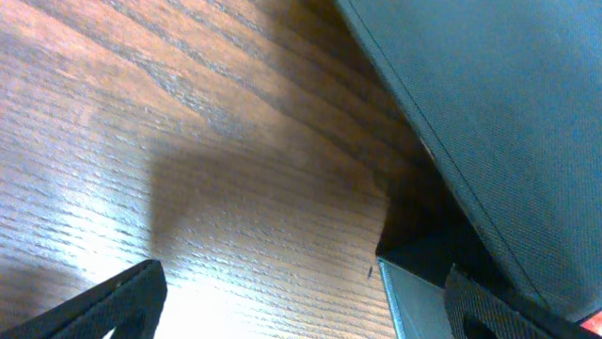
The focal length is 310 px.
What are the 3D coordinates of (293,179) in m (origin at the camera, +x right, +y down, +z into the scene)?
(-0.004, 0.004, 0.138)

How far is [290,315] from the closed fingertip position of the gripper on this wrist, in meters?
0.054

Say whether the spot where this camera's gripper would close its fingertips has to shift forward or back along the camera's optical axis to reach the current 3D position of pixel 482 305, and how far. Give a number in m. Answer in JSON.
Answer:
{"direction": "back", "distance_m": 0.020}

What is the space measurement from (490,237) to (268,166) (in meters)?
0.088

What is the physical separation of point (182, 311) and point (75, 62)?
4.17 inches

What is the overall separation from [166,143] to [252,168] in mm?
36

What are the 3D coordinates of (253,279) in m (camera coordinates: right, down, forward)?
(-0.022, 0.048, 0.134)

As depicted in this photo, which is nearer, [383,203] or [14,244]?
[14,244]

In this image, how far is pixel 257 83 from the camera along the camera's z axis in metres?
0.133

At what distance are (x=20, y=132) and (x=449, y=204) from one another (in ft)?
0.622

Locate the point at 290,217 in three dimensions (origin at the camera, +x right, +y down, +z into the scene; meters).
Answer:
(-0.006, 0.022, 0.138)

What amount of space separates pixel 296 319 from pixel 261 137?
8.4 cm

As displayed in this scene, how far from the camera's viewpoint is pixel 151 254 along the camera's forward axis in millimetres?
122

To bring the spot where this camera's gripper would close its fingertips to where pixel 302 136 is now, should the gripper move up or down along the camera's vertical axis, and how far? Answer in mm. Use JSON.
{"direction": "up", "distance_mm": 49}

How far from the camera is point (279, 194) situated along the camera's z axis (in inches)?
5.37

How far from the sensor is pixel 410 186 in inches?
6.08

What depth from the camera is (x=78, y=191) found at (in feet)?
0.378

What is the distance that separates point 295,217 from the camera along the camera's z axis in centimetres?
13.9

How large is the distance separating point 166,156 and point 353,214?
0.285ft

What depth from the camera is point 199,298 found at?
0.127m

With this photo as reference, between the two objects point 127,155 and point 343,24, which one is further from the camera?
point 343,24

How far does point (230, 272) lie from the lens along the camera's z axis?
0.131 metres

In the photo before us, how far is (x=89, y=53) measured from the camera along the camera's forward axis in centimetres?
11.6

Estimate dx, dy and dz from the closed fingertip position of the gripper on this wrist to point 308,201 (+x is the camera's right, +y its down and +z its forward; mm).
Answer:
(4, -19, 45)

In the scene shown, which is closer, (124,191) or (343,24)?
(124,191)
